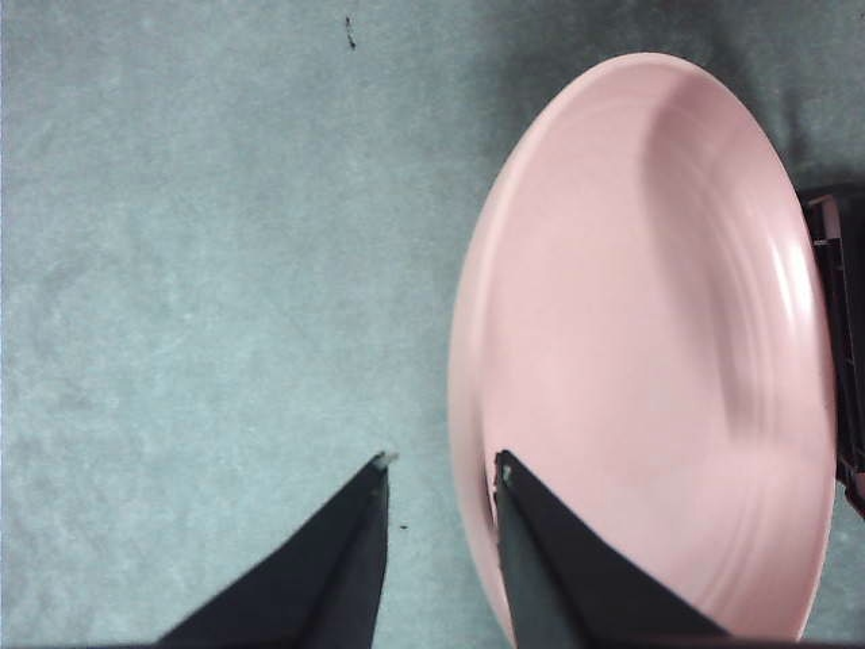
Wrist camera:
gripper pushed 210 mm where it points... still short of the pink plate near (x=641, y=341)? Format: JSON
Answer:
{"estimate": false}
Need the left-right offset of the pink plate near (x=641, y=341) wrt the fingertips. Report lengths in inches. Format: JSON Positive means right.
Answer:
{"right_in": 3}
